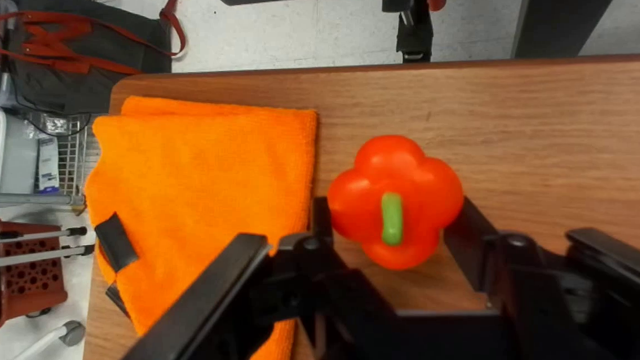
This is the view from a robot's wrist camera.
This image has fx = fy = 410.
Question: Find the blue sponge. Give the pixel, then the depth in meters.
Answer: I can't answer that: there isn't a blue sponge in the photo.

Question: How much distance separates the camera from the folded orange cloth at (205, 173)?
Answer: 0.247 m

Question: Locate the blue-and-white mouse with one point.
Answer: I don't see any blue-and-white mouse in this image.

